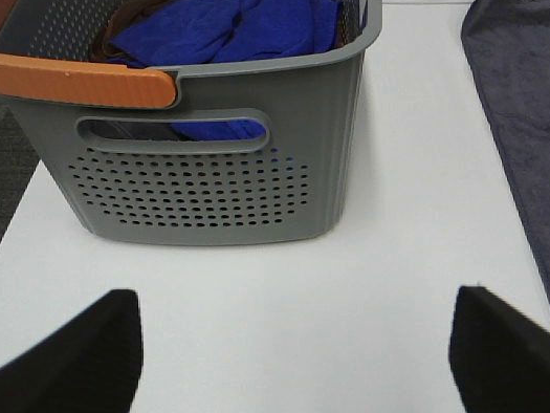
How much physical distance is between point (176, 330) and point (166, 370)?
30 mm

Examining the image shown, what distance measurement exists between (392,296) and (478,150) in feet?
0.623

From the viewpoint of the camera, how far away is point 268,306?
15.57 inches

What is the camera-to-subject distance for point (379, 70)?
58.0 cm

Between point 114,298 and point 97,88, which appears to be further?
point 97,88

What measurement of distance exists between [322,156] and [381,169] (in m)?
0.151

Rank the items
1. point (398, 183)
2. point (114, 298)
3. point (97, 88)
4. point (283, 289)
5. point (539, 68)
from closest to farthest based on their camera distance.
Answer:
point (114, 298), point (97, 88), point (283, 289), point (398, 183), point (539, 68)

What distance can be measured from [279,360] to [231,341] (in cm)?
3.8

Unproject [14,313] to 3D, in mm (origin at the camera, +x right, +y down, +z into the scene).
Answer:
(-195, 80, 403)

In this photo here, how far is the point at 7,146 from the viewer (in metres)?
1.557

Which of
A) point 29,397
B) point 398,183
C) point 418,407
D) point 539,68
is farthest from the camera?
point 539,68

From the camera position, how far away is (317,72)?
28.7 centimetres

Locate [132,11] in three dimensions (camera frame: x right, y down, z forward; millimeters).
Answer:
(-151, -207, 552)

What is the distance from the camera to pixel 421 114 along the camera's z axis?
530mm

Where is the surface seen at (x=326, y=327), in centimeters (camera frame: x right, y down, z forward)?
(3.8, 8.9, 38.2)

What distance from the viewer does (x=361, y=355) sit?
0.367 metres

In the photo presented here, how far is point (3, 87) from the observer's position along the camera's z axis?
29.8 centimetres

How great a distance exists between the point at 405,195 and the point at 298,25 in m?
0.204

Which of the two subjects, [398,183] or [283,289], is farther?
[398,183]

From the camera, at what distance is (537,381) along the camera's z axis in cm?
8.4

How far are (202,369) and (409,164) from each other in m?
0.262

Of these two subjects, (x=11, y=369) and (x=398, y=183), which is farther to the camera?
(x=398, y=183)

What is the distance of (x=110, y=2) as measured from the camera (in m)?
0.547
